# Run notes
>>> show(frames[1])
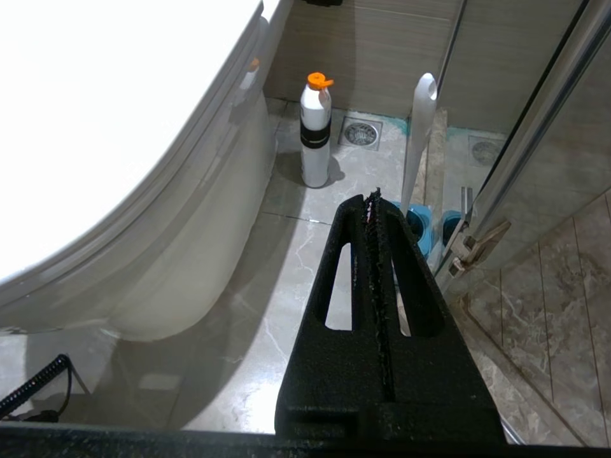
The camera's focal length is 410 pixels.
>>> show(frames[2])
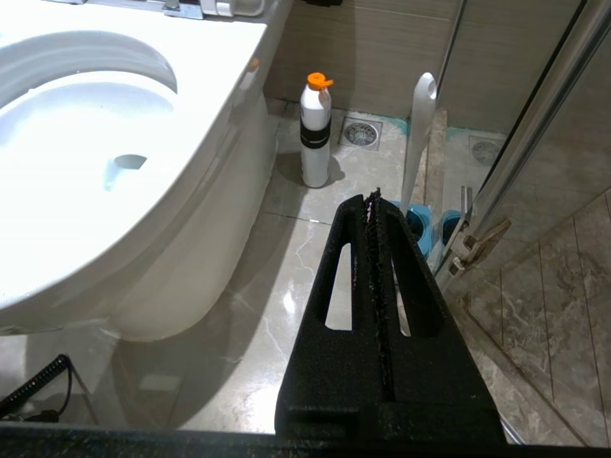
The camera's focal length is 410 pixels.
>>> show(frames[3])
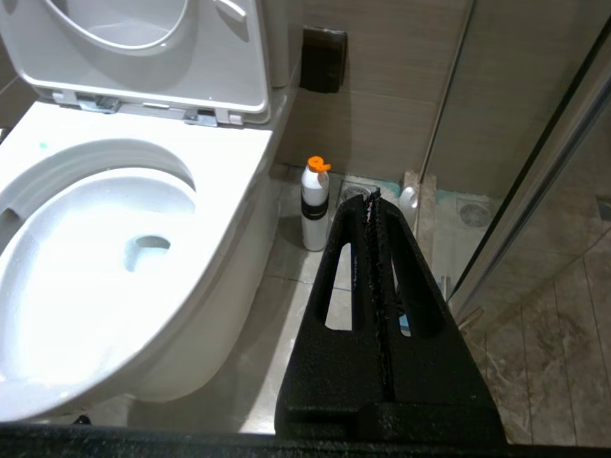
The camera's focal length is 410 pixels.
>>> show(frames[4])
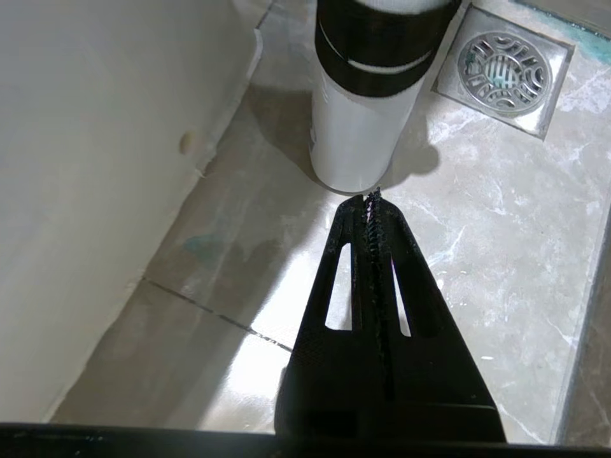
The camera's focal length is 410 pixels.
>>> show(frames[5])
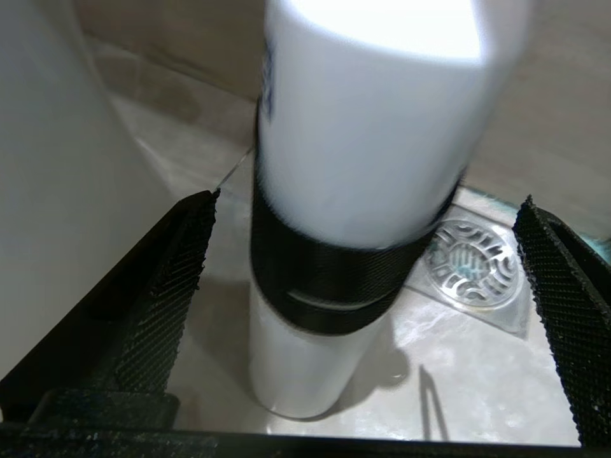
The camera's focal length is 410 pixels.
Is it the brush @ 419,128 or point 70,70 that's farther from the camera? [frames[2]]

point 70,70

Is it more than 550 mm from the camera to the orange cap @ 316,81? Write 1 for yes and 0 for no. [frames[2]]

1

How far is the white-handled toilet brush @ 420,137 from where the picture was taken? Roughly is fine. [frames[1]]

That's 520 mm.

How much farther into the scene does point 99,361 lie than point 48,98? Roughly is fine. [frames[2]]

119 mm, approximately.

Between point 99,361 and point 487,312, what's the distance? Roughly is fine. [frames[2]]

That's roughly 683 mm.

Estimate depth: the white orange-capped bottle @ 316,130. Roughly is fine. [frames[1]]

755 mm, roughly.

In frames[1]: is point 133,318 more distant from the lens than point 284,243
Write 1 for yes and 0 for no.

0

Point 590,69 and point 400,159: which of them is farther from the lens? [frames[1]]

Point 400,159 is farther.

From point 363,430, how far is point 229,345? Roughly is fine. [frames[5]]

Roughly 101 mm in a straight line.

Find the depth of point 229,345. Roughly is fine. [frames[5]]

I'd say 272 mm.

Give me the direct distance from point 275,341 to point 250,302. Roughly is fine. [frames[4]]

The distance is about 35 mm.

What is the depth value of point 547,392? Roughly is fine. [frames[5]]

Close to 277 mm.

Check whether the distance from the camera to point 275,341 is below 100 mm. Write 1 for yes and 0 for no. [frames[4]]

0

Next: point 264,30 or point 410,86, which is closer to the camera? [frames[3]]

Looks like point 264,30.

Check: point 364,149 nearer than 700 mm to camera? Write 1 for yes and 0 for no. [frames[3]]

0

